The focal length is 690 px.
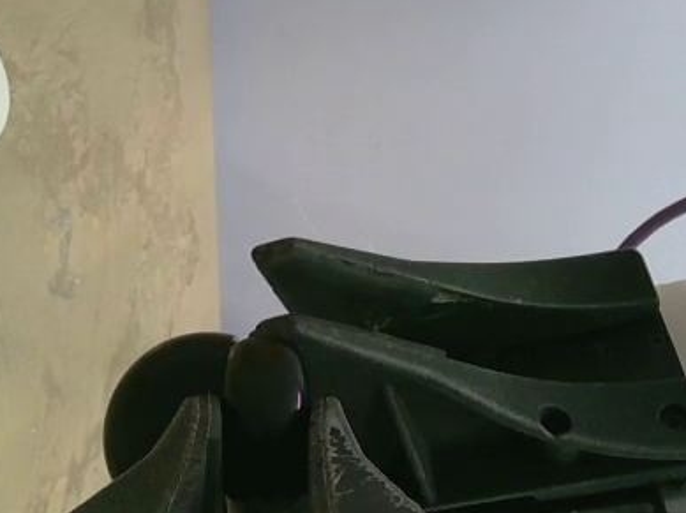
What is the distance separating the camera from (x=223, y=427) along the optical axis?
0.128 m

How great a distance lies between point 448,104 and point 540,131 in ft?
0.322

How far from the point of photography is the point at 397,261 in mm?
187

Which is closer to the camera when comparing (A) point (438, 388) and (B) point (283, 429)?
(B) point (283, 429)

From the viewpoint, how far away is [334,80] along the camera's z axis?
722 mm

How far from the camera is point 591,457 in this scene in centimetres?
18.5

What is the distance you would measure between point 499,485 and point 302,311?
0.073 meters

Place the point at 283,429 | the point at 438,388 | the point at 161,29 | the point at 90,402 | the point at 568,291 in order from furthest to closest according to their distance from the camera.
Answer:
the point at 161,29 > the point at 90,402 > the point at 568,291 > the point at 438,388 > the point at 283,429

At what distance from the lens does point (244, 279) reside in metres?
0.785

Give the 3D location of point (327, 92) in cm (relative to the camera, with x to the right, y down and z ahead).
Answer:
(-1.7, -17.0, 72.6)

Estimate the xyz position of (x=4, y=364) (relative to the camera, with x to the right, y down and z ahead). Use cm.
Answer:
(-17.3, 5.5, 33.7)

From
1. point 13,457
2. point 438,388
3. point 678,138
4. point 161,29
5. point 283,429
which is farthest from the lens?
point 678,138

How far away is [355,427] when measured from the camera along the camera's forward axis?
0.178 meters

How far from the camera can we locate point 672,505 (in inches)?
7.45

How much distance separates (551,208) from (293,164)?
0.279 m

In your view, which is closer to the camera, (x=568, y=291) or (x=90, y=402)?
(x=568, y=291)

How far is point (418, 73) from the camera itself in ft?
2.346

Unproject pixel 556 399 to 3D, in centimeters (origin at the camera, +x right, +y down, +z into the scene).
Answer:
(5.6, 3.8, 18.1)

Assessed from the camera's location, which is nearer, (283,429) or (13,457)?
(283,429)

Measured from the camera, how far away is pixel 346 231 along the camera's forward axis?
0.764 meters

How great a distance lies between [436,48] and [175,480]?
0.671m

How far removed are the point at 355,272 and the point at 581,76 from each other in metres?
0.607

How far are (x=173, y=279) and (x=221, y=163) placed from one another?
0.624 feet
